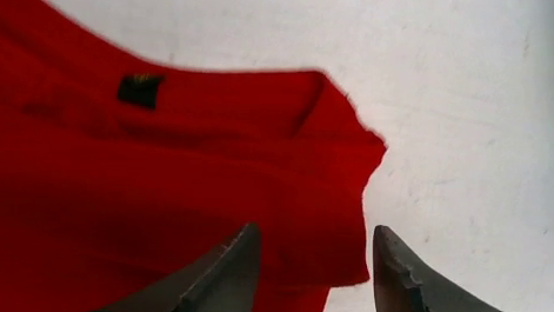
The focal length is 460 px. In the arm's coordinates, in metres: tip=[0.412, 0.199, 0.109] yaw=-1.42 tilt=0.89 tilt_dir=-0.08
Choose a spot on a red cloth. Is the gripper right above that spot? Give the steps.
Red cloth: pixel (92, 193)
Spot straight below the gripper: (280, 216)
Gap right in the picture ~ -0.081 m
Gap up in the picture ~ 0.012 m
Picture right, in the arm's axes = (cos(yaw), sin(yaw)) = (cos(-1.42), sin(-1.42)) = (0.150, -0.989)
Picture up, in the arm's axes = (-sin(yaw), cos(yaw)) = (0.989, 0.150)
Move = gap right * picture right + gap up * picture up = -0.081 * (0.150, -0.989) + 0.012 * (0.989, 0.150) = (0.000, 0.082) m
New position = tip + move = (0.412, 0.199) + (0.000, 0.082) = (0.412, 0.281) m
Length of the move = sqrt(0.000**2 + 0.082**2) = 0.082 m
Lined up (within 0.02 m)? 0.082 >= 0.02, so no
